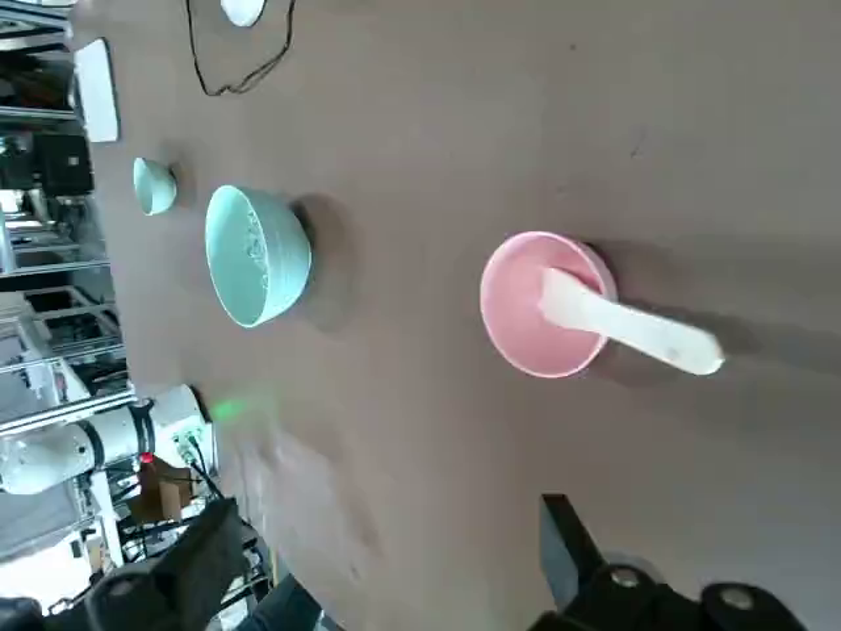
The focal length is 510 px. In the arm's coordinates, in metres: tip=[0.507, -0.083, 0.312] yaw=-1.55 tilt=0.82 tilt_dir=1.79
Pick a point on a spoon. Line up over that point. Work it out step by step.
Spoon: at (570, 305)
Where the gripper would land: (672, 344)
Error right in the image ≈ -0.105 m
Error up in the image ≈ -0.005 m, after correcting for the viewing angle (in raw pixels, the point is above the landing spot)
Image right, in the arm's axes = (cos(yaw), sin(yaw)) = (cos(-1.55), sin(-1.55)) = (0.021, -1.000)
Image up, in the arm's axes = (-sin(yaw), cos(yaw)) = (1.000, 0.021)
Move = error right × image right + error up × image up = -0.105 × (0.021, -1.000) + (-0.005) × (1.000, 0.021) = (-0.007, 0.105) m
Target = tip + move = (0.507, -0.083) + (-0.007, 0.105) = (0.500, 0.022) m
Length of the move = √((-0.007)² + 0.105²) = 0.105 m
Lined up to begin with (within 0.02 m)? 0.105 ≥ 0.02, so no
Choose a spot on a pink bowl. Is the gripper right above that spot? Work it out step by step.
Pink bowl: at (549, 351)
Where the gripper would land: (672, 344)
Error right in the image ≈ -0.121 m
Error up in the image ≈ -0.047 m
Image right, in the arm's axes = (cos(yaw), sin(yaw)) = (cos(-1.55), sin(-1.55)) = (0.021, -1.000)
Image up, in the arm's axes = (-sin(yaw), cos(yaw)) = (1.000, 0.021)
Move = error right × image right + error up × image up = -0.121 × (0.021, -1.000) + (-0.047) × (1.000, 0.021) = (-0.050, 0.120) m
Target = tip + move = (0.507, -0.083) + (-0.050, 0.120) = (0.457, 0.037) m
Length of the move = √((-0.050)² + 0.120²) = 0.130 m
Lined up (within 0.02 m)? 0.130 ≥ 0.02, so no
